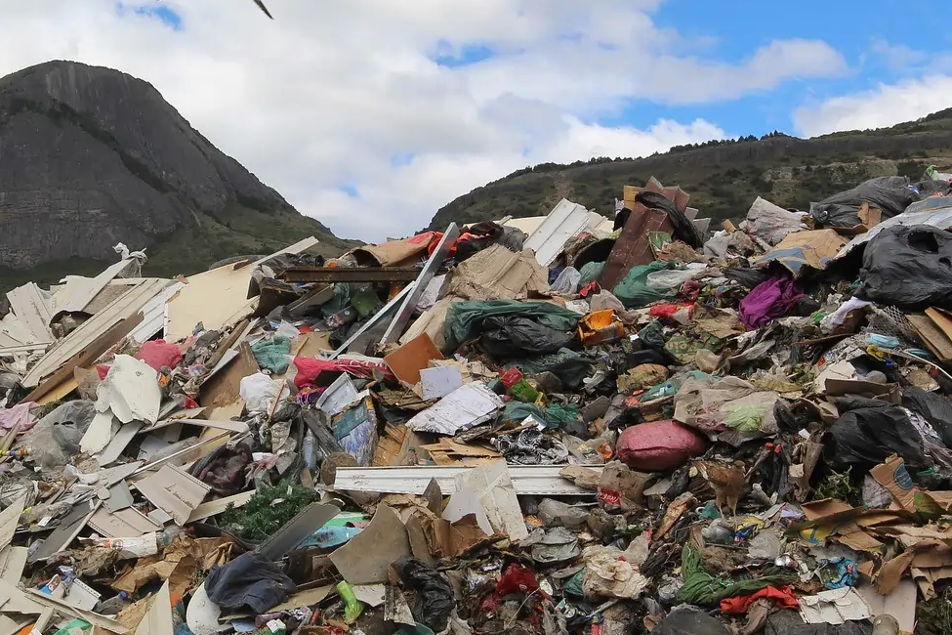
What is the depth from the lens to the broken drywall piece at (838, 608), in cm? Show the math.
Edge pixels: (799, 614), (866, 603)
Physical size across the line of sight: about 32.3 cm
Size in the image = sqrt((866 - 799)^2 + (614 - 603)^2) = 68 px
Focal length: about 810 px
Depth = focal length * physical size / size in the image = 810 * 32.3 / 68 = 384.7 cm
